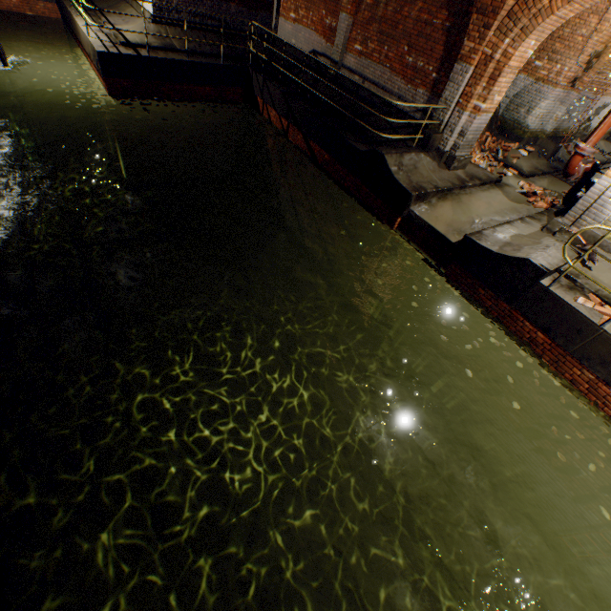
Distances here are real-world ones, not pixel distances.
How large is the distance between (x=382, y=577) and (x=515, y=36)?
12315 millimetres

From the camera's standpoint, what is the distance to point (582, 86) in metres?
10.6

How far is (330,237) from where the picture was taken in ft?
34.9

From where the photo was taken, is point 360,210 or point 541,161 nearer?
point 360,210

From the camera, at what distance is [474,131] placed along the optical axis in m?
8.30

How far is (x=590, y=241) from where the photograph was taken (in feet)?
20.7

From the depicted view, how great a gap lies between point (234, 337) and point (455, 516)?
24.9 feet

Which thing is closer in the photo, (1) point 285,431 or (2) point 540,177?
(1) point 285,431

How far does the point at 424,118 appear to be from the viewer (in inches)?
355

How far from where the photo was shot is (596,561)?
6457 millimetres

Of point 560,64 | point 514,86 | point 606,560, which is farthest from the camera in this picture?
point 514,86

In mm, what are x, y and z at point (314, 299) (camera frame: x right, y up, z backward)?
(326, 223, -10984)

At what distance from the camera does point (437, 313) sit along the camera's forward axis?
7930 mm

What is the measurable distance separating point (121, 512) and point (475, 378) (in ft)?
27.6

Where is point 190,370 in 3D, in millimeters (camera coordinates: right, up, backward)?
(-3321, -1888, -8820)

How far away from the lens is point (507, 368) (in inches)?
269

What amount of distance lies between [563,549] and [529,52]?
11346 mm

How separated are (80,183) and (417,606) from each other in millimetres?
17683

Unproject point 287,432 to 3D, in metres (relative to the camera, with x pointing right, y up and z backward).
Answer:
(-0.48, -3.44, -8.25)

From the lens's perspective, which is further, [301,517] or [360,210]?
[360,210]

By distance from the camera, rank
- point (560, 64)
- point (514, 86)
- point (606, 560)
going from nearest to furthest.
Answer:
point (606, 560) → point (560, 64) → point (514, 86)

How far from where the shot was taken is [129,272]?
10.8 metres

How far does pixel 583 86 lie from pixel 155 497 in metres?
18.0
